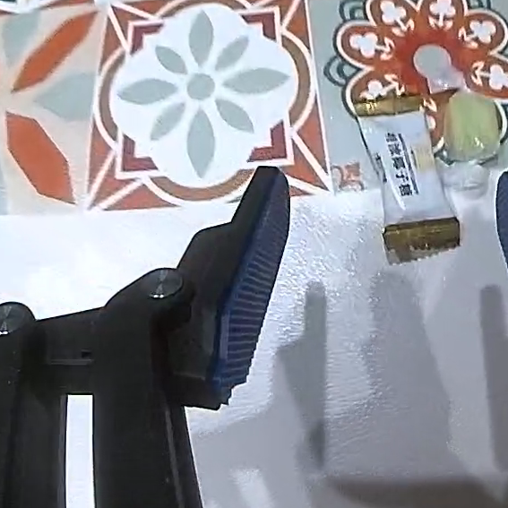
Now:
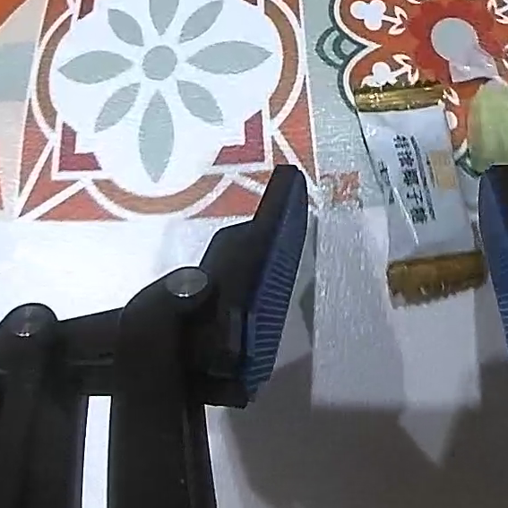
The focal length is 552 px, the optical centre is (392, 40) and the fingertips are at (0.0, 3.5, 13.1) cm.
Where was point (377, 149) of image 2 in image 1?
[373, 144]
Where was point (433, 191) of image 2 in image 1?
[416, 173]
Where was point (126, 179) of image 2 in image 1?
[178, 175]
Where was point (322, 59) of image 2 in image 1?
[328, 80]
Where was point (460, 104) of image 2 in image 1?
[438, 110]
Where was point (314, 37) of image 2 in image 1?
[322, 63]
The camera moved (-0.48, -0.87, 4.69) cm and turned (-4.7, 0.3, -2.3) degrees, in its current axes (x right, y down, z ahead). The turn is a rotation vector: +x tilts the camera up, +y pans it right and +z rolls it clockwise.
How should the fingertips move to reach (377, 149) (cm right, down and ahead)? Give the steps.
Match in image 1: (373, 144)
Lens distortion: small
Corrected for the turn = (373, 144) rotated by (4.7, -0.3, 2.3) degrees = (367, 97)
Disparity in y = 97 - 149 = -52 px
Pixels from centre = 97 - 40 = 57 px
Depth = (focal length * move down - pixels from centre * move ahead) / disparity = (552 * (-0.87) - 57 * 4.69) / (-52) = (-480.24 - 267.33) / (-52) = -747.57 / (-52) = 14.4 cm
Right of the camera = (x - centre x) * depth / focal length = (377 - 392) * 14.4 / 552 = -0.4 cm
Down from the camera = (y - centre y) * depth / focal length = (149 - 40) * 14.4 / 552 = 2.8 cm
From the fingertips = (right, down, depth) - fingertips = (-0.4, 2.8, 14.4) - (0.0, 3.5, 13.1) = (-0.4, -0.7, 1.3) cm
If I closed now, would that point be between the fingertips? maybe
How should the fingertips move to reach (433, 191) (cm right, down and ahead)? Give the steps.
Match in image 1: (416, 173)
Lens distortion: small
Corrected for the turn = (416, 173) rotated by (4.7, -0.3, 2.3) degrees = (408, 127)
Disparity in y = 127 - 191 = -64 px
Pixels from centre = 127 - 40 = 87 px
Depth = (focal length * move down - pixels from centre * move ahead) / disparity = (552 * (-0.87) - 87 * 4.69) / (-64) = (-480.24 - 408.03) / (-64) = -888.27 / (-64) = 13.9 cm
Right of the camera = (x - centre x) * depth / focal length = (433 - 392) * 13.9 / 552 = 1.0 cm
Down from the camera = (y - centre y) * depth / focal length = (191 - 40) * 13.9 / 552 = 3.8 cm
From the fingertips = (right, down, depth) - fingertips = (1.0, 3.8, 13.9) - (0.0, 3.5, 13.1) = (1.0, 0.3, 0.8) cm
If I closed now, would that point be between the fingertips? maybe
